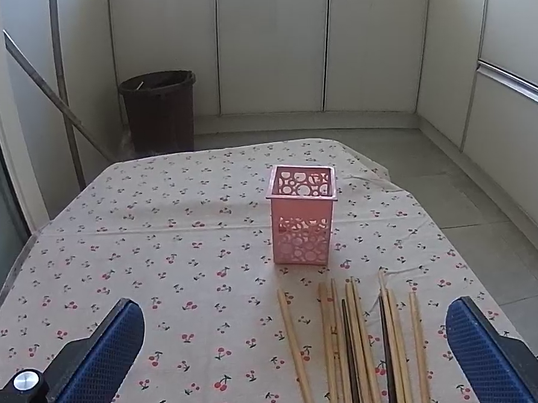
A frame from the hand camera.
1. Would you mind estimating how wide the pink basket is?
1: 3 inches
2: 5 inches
1
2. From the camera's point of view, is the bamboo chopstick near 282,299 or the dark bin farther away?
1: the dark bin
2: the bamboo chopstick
1
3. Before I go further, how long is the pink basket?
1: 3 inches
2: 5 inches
2
